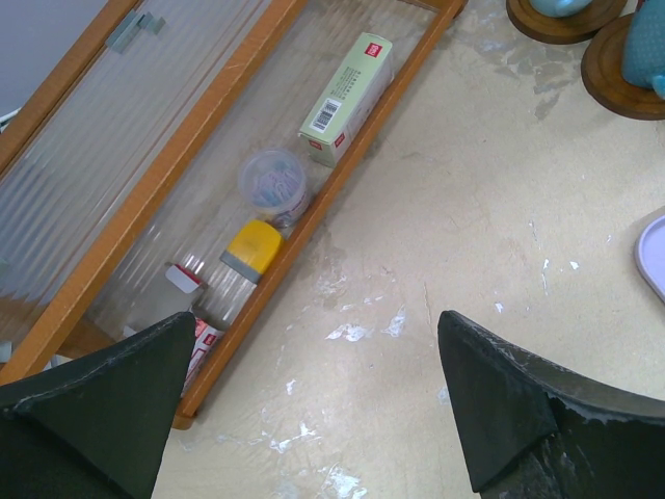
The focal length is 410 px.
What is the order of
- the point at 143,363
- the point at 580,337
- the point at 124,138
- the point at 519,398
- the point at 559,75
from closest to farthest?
1. the point at 519,398
2. the point at 143,363
3. the point at 124,138
4. the point at 580,337
5. the point at 559,75

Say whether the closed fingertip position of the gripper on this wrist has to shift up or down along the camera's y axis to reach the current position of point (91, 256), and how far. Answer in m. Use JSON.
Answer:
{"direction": "up", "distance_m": 0.023}

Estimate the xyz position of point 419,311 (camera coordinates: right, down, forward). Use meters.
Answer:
(0.071, 0.051, 0.352)

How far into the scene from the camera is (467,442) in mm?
117

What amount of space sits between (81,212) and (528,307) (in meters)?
0.342

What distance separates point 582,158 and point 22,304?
0.446 metres

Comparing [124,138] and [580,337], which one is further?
[580,337]

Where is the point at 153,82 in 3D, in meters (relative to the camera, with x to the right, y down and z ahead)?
(-0.129, -0.119, 0.279)

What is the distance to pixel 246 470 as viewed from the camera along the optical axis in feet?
1.130

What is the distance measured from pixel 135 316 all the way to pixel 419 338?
0.273 m

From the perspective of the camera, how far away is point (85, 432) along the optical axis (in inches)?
3.24

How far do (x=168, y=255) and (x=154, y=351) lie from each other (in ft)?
1.067

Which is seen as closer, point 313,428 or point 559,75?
point 313,428

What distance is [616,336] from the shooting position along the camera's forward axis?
316 millimetres

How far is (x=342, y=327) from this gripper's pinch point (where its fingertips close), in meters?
0.217

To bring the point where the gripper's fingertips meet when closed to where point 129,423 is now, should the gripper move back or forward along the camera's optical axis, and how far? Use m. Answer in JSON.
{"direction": "back", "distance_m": 0.048}

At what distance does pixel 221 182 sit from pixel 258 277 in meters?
0.125

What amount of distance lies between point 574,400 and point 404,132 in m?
0.363

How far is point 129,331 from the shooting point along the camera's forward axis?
14.64 inches

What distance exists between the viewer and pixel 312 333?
0.365m

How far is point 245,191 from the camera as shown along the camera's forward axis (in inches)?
14.12

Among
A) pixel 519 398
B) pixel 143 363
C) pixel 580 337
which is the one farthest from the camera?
pixel 580 337

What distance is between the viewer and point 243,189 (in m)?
0.358

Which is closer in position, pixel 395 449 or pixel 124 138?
pixel 124 138

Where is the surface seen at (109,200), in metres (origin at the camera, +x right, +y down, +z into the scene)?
(-0.148, -0.034, 0.261)

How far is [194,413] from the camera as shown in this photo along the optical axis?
365mm

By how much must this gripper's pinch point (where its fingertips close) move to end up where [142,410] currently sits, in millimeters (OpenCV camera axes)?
(-44, 17, -42)
